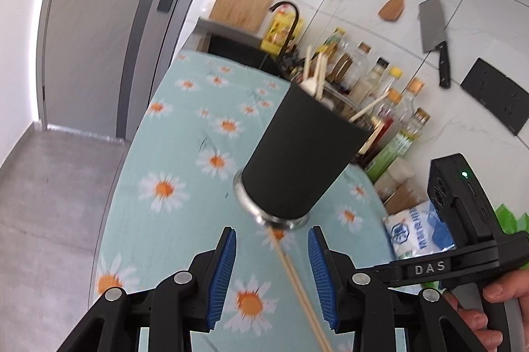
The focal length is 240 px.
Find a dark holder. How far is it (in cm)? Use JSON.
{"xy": [307, 145], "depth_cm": 23.5}
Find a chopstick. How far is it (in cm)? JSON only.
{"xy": [286, 262], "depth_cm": 26.9}
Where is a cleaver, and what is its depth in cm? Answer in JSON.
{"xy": [430, 11], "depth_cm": 42.3}
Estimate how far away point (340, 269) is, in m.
0.09
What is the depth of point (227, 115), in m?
0.45
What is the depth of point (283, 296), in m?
0.23
